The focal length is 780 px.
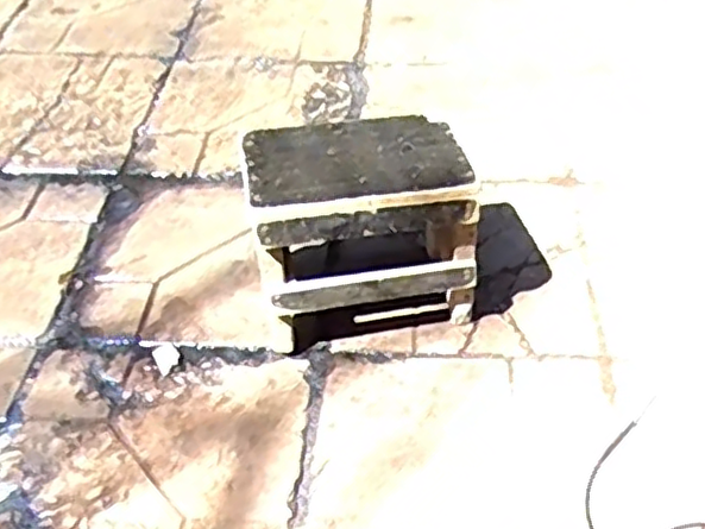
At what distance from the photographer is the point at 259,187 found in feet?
3.33

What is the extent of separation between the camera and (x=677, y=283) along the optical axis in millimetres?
1210

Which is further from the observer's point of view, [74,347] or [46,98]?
[46,98]

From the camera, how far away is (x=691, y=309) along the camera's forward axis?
46.15 inches

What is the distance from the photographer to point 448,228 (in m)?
1.04

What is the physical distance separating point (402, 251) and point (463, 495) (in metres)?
0.47

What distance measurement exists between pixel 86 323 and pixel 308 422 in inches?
15.35

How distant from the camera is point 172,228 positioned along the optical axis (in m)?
1.37

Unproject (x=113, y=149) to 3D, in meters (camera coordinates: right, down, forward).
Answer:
(-0.457, -0.220, 1.550)

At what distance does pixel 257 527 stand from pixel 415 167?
50.1cm

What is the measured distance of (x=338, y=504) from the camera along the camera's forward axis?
0.97 metres

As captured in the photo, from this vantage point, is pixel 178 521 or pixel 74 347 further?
pixel 74 347

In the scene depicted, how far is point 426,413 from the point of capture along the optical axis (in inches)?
41.89

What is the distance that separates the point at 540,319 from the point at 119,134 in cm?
92.4

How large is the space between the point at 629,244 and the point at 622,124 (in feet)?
1.27

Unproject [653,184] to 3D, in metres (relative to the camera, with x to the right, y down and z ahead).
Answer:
(0.554, -0.147, 1.407)

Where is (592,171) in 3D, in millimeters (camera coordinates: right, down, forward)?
(448, -173, 1432)

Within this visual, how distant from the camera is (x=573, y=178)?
1.42 m

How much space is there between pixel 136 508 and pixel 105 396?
19.2 centimetres

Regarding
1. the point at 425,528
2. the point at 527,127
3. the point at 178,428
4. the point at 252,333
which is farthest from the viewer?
the point at 527,127

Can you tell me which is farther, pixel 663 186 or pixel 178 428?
pixel 663 186

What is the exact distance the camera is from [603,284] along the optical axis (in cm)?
121.2

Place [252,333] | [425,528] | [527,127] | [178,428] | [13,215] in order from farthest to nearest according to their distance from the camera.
[527,127], [13,215], [252,333], [178,428], [425,528]
